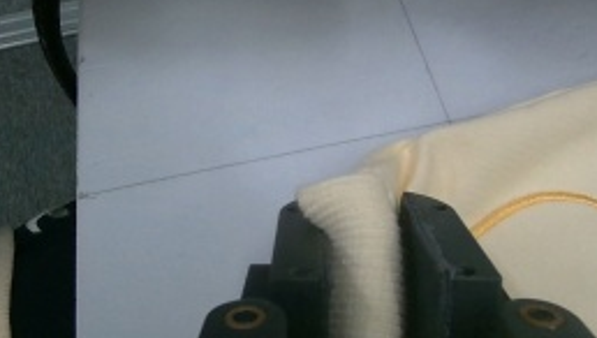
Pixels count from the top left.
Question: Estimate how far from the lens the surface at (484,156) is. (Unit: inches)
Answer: 4.5 in.

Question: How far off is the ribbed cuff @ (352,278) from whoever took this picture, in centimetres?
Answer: 8.4 cm.

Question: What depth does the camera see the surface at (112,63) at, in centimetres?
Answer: 16.5 cm.

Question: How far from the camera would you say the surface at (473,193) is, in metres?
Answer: 0.110 m.

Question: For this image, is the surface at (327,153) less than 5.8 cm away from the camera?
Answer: Nope.

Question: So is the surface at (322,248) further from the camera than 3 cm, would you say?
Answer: Yep.

